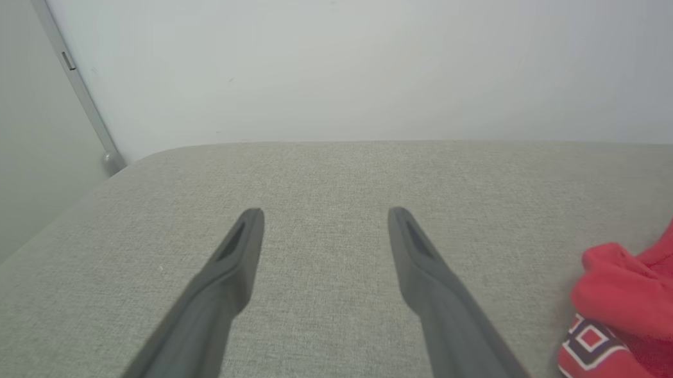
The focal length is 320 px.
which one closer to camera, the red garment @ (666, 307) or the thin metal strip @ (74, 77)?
the red garment
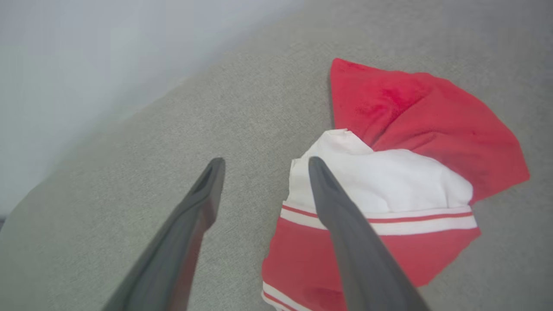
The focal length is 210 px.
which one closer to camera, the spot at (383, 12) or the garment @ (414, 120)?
the garment @ (414, 120)
